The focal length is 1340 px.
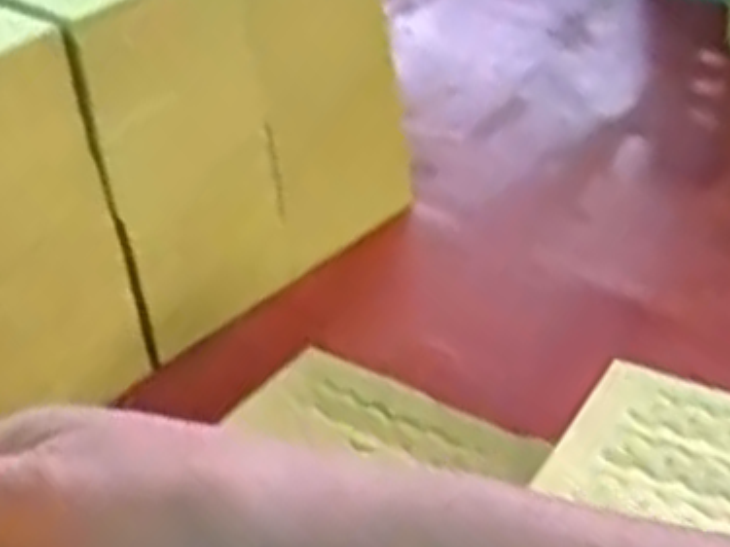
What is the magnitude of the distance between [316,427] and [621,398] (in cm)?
15.8

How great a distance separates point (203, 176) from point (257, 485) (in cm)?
46.8

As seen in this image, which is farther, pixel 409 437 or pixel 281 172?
pixel 281 172

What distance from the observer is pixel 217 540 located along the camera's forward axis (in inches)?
11.60

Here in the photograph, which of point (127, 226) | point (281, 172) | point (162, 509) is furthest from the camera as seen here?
point (281, 172)

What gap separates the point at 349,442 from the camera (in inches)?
26.18

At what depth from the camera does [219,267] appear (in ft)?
2.541

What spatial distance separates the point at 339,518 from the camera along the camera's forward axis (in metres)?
0.298

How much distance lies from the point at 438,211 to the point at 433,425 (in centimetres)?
25.0

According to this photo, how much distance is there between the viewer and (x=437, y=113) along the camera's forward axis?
0.995m

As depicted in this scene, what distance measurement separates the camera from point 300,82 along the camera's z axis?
795 millimetres

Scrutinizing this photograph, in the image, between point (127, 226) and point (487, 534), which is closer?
point (487, 534)

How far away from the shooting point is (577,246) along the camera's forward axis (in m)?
0.848

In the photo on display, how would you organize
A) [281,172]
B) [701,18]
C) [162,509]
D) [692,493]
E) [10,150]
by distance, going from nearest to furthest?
[162,509], [692,493], [10,150], [281,172], [701,18]

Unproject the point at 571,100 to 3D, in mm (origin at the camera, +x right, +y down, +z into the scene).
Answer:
(157, -132, 1023)

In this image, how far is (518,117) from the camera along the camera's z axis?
39.92 inches

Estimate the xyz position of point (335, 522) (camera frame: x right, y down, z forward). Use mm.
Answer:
(-6, 55, 298)

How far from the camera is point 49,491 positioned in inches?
11.44

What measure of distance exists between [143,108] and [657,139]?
0.417 m

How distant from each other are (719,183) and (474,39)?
10.84 inches

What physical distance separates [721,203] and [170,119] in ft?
1.290

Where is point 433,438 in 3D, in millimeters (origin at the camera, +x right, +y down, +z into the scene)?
(34, 82, 670)

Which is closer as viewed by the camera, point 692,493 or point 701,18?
point 692,493
